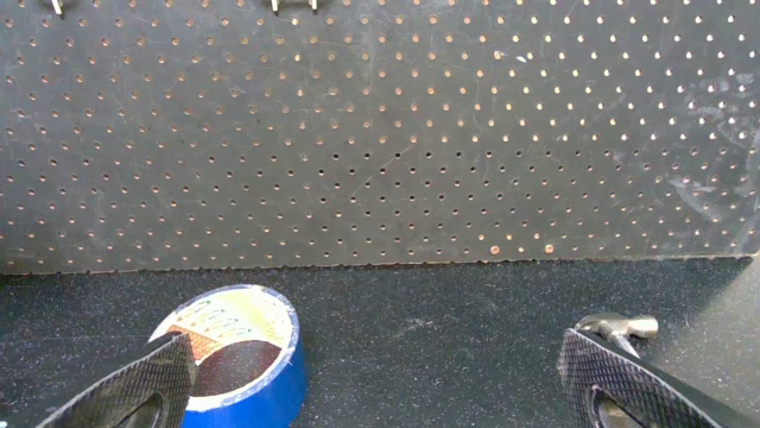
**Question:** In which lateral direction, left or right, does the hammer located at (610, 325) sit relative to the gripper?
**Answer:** right

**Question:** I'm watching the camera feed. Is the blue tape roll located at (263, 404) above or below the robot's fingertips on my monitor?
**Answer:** below

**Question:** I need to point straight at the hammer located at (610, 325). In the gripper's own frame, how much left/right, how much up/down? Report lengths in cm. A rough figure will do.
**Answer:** right 17, then down 13

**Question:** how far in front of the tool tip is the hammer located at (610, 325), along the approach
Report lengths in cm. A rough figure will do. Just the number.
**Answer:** 14

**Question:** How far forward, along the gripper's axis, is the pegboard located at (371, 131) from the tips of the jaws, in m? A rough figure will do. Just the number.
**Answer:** 0.24

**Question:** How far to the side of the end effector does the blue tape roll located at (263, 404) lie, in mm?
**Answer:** left 64

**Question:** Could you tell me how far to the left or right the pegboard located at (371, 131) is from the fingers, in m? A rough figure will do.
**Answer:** left 0.01

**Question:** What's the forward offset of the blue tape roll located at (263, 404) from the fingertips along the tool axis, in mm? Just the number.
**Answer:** 62

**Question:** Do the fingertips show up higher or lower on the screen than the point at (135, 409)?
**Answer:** higher

